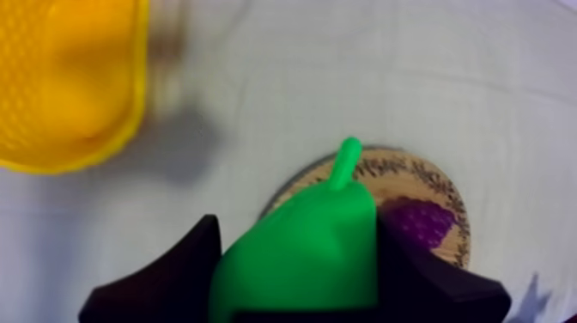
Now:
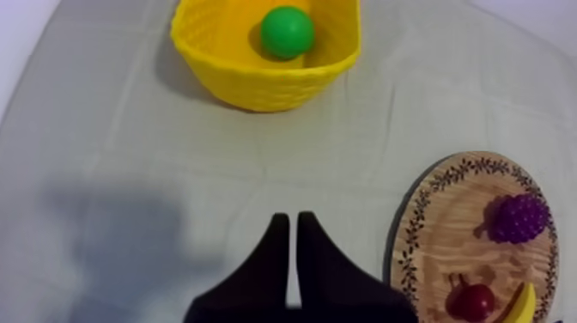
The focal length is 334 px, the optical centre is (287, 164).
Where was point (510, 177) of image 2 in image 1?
[408, 175]
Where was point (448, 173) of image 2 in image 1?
[313, 185]
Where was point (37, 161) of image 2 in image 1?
out of view
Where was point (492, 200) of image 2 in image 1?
[378, 205]
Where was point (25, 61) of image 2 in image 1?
out of view
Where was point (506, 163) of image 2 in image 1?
[402, 160]
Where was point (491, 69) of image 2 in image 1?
[402, 25]
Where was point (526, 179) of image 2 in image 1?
[432, 174]
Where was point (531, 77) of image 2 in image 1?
[464, 28]
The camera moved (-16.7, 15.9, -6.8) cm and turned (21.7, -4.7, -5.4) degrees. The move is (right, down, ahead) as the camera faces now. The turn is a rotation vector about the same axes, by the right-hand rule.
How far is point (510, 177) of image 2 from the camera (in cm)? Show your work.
In image 1: (408, 175)
Lens distortion: too large to triangulate
Depth by eye ≈ 43.0 cm
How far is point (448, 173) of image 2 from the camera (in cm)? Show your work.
In image 1: (313, 185)
Lens distortion: too large to triangulate
Depth by eye ≈ 41.3 cm
